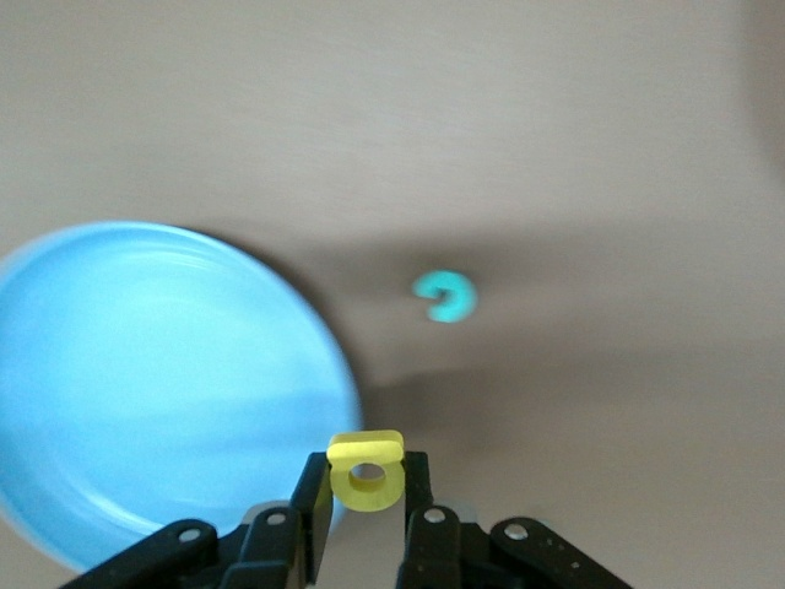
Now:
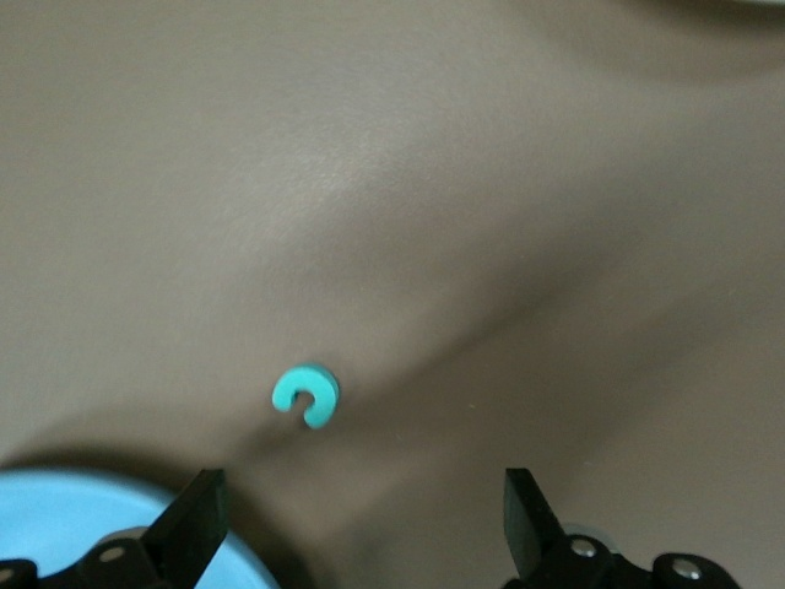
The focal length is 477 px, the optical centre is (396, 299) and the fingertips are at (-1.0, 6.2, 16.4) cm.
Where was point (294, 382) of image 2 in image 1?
[444, 282]
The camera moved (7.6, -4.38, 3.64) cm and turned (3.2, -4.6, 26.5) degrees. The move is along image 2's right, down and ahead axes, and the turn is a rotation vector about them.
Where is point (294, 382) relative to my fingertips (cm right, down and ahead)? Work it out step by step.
In image 1: (444, 282)
Lens distortion: small
Corrected for the turn = (444, 282) rotated by (-3.2, 4.6, -26.5) degrees = (475, 279)
Disparity in x = 475 - 294 = 181 px
Pixels from centre = 475 - 396 = 79 px
Depth = (focal length * move right - pixels from centre * move ahead) / disparity = (477 * 7.6 - 79 * 3.64) / 181 = (3625.2 - 287.56) / 181 = 3337.64 / 181 = 18.4 cm
Right of the camera = (x - centre x) * depth / focal length = (294 - 396) * 18.4 / 477 = -3.9 cm
Down from the camera = (y - centre y) * depth / focal length = (382 - 299) * 18.4 / 477 = 3.2 cm
Offset = (right, down, depth) - fingertips = (-3.9, 3.2, 18.4) - (-1.0, 6.2, 16.4) = (-2.9, -3.0, 2.0) cm
Would closing now pinch that exact spot? no
